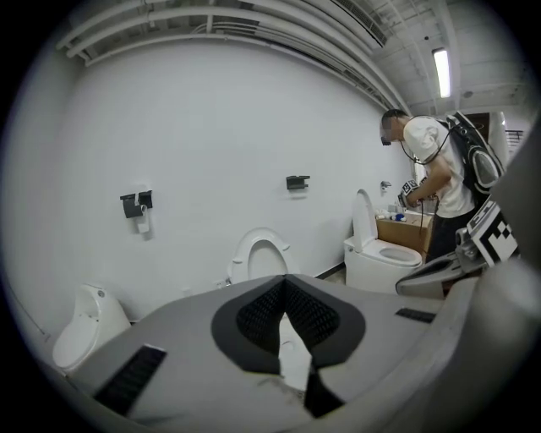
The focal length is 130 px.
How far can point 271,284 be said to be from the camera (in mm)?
90

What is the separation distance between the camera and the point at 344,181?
125.4 cm

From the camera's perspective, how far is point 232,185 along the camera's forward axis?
31.47 inches

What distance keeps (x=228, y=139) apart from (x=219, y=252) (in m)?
0.764

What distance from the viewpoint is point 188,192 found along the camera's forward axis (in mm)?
687

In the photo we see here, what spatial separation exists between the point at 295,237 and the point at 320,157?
75.5 centimetres

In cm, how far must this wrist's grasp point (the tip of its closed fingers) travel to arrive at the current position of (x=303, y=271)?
118.5

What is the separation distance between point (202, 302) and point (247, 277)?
0.545 meters

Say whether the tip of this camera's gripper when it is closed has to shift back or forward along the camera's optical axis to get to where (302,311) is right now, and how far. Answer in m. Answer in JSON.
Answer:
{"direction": "back", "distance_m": 0.031}

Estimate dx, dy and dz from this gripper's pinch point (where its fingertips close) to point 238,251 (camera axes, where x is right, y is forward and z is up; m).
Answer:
(-0.191, 0.446, -0.124)

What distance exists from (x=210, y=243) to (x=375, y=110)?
3.106 m

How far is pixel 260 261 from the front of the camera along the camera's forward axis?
0.630 meters

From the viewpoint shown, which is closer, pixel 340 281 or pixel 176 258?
pixel 176 258

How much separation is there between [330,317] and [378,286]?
3.992ft

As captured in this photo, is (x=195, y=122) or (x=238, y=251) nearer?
(x=238, y=251)

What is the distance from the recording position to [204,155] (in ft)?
2.300

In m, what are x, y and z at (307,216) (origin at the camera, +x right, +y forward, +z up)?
(0.246, 1.087, -0.027)

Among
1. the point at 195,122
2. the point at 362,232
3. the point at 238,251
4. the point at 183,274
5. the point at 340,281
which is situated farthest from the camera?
the point at 340,281

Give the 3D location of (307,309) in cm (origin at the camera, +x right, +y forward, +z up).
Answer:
(1.9, 7.4, -6.5)

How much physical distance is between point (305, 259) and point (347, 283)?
0.514m

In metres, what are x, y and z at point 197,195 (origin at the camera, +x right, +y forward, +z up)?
(-0.508, 0.713, 0.107)

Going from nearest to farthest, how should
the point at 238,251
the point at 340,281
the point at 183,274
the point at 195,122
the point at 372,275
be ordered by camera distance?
the point at 238,251 < the point at 195,122 < the point at 183,274 < the point at 372,275 < the point at 340,281

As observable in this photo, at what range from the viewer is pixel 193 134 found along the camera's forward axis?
648 millimetres

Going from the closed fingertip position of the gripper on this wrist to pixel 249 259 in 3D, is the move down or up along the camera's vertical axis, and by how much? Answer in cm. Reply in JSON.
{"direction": "down", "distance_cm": 17.2}

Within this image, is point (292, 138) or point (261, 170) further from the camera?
point (292, 138)

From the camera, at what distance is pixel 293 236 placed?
104.8 cm

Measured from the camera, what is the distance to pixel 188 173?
672 mm
